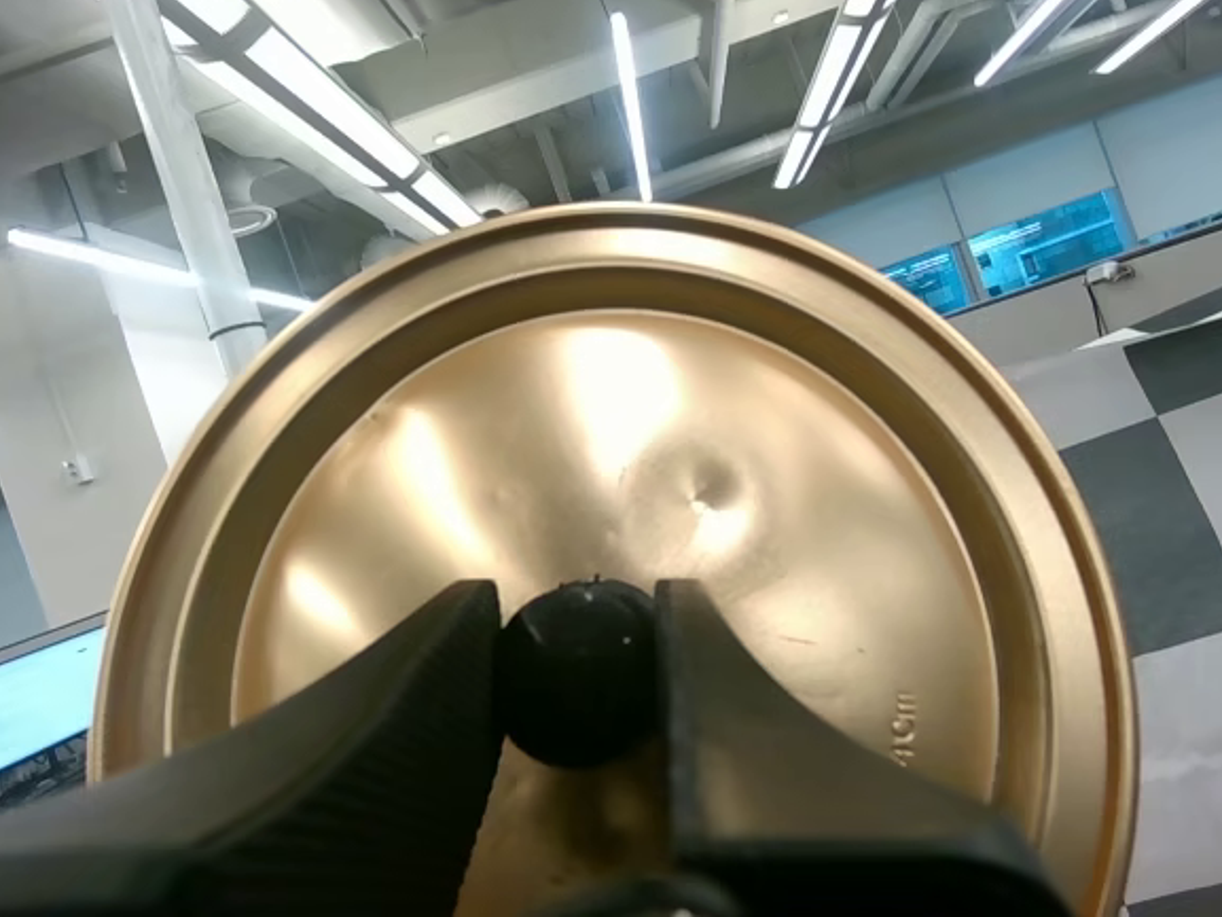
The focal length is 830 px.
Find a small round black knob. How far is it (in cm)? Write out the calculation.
Location: (574, 678)
Endpoints: (574, 583), (574, 767)
Size in pixels = 767 − 583 = 184 px
True size ≈ 2.6 cm
Depth = focal length × true size / size in pixels = 830 × 2.6 / 184 = 11.7 cm
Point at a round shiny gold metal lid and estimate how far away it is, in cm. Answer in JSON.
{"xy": [636, 392], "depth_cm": 15.7}
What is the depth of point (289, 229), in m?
4.981
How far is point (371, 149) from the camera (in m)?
2.974
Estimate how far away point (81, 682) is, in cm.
329.3
